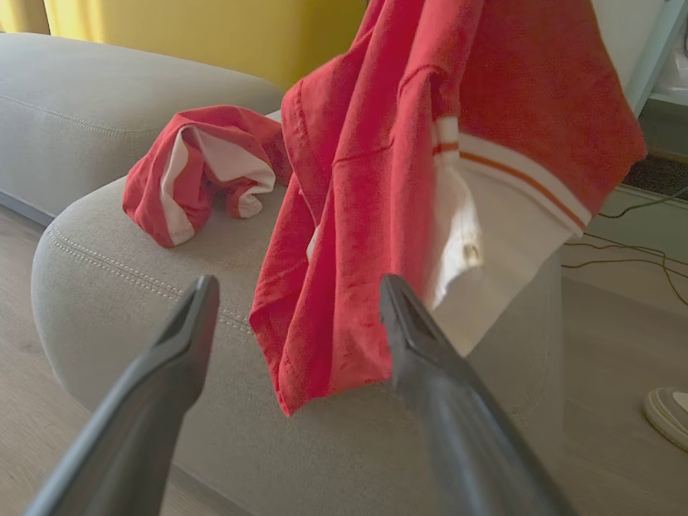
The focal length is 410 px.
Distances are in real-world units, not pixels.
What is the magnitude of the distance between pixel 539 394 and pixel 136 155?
2.279ft

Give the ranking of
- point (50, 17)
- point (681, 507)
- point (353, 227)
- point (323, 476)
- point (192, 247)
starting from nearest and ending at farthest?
point (353, 227) < point (323, 476) < point (192, 247) < point (681, 507) < point (50, 17)

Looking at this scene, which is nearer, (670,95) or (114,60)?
(114,60)

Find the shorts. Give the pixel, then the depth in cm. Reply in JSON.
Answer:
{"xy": [200, 168], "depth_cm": 35.3}

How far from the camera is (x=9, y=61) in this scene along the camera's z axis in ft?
2.869

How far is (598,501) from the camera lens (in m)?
0.635

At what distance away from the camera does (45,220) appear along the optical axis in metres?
0.885

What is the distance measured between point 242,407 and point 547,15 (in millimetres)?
351

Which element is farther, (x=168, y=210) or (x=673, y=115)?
(x=673, y=115)

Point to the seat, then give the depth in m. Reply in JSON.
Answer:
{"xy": [129, 284], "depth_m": 0.376}

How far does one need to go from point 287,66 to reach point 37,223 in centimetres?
77.4

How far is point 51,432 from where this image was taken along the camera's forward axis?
1.859ft

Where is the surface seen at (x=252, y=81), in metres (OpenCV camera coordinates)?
(-0.228, -0.439, 0.968)

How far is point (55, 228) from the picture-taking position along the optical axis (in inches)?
16.57

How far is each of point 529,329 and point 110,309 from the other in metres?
0.395

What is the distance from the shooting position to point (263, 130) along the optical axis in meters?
0.413

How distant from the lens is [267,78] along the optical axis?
1.058 meters

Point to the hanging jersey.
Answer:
(445, 119)

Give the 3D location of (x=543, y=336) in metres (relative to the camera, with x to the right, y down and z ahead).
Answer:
(0.178, 0.070, 0.381)

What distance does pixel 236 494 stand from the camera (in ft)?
1.386
